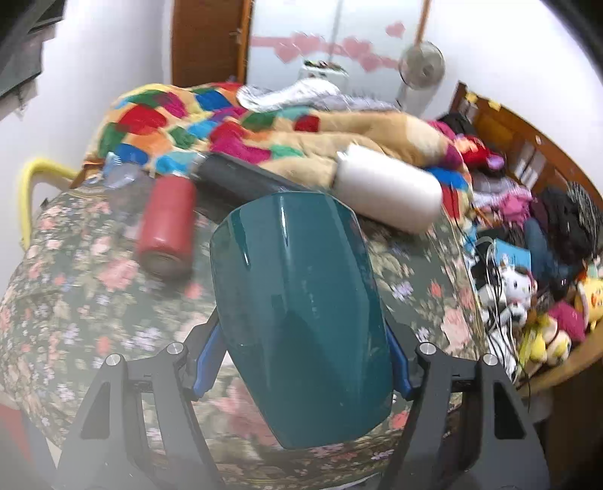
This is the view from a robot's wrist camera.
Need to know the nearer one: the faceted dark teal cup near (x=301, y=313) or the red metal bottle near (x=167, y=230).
faceted dark teal cup
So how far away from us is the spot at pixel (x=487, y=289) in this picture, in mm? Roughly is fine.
430
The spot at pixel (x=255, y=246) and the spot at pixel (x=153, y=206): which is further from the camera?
spot at pixel (x=153, y=206)
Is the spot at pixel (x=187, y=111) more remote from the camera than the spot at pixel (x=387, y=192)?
Yes.
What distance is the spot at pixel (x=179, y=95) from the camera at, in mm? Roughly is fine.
672
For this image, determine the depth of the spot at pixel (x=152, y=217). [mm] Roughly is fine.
195
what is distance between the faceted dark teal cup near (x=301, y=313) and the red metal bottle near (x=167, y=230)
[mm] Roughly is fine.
180
